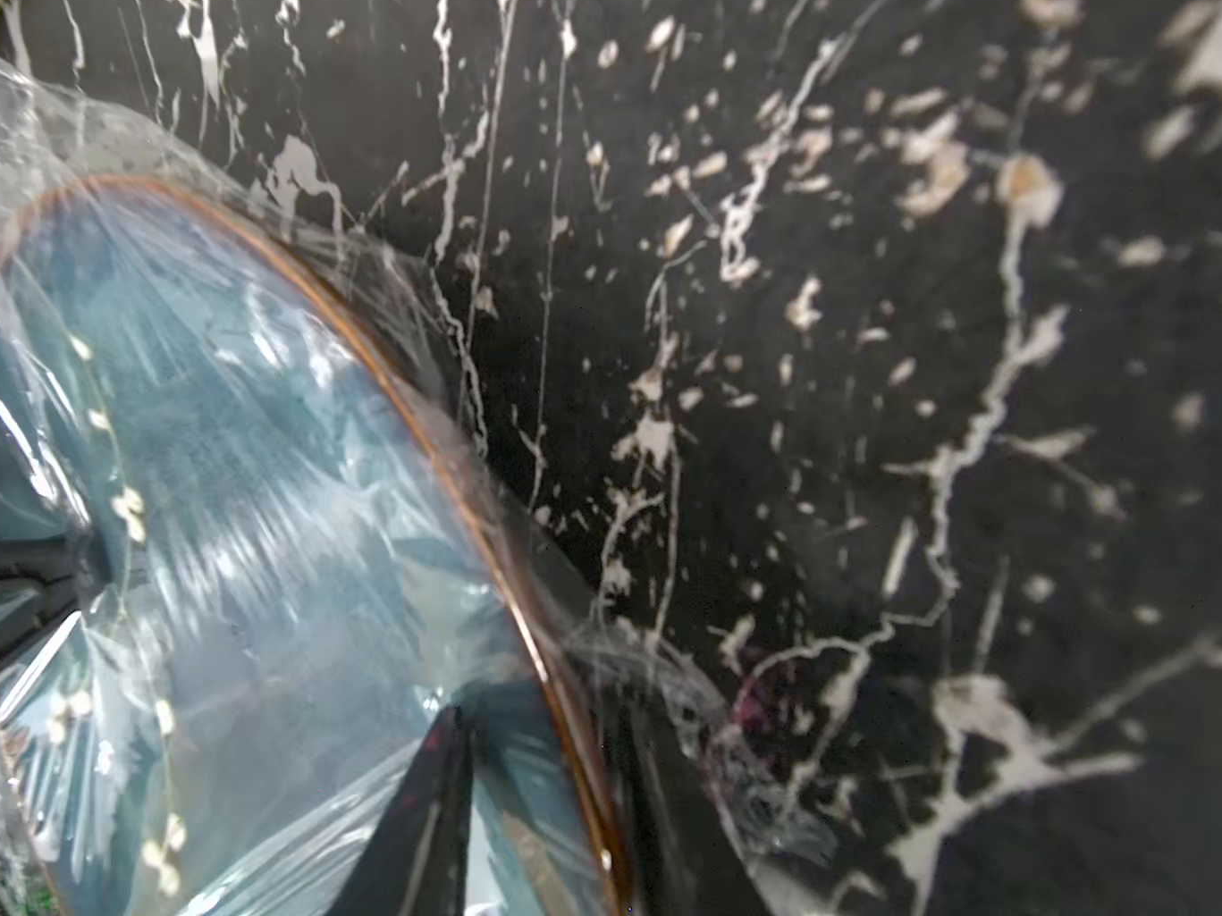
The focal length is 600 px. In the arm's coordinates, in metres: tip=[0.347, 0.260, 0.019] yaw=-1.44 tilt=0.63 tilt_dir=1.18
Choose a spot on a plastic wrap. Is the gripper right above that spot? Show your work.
Plastic wrap: at (101, 429)
Where the gripper would land: (552, 738)
Gap right in the picture ≈ -0.115 m
Gap up in the picture ≈ 0.034 m
Picture right, in the arm's axes = (cos(yaw), sin(yaw)) = (cos(-1.44), sin(-1.44)) = (0.130, -0.991)
Picture up, in the arm's axes = (-sin(yaw), cos(yaw)) = (0.991, 0.130)
Move = gap right * picture right + gap up * picture up = -0.115 * (0.130, -0.991) + 0.034 * (0.991, 0.130) = (0.019, 0.118) m
Goal = tip + move = (0.347, 0.260) + (0.019, 0.118) = (0.366, 0.378) m
Distance to move = sqrt(0.019^2 + 0.118^2) = 0.120 m
Lined up (within 0.02 m)? 0.120 >= 0.02, so no
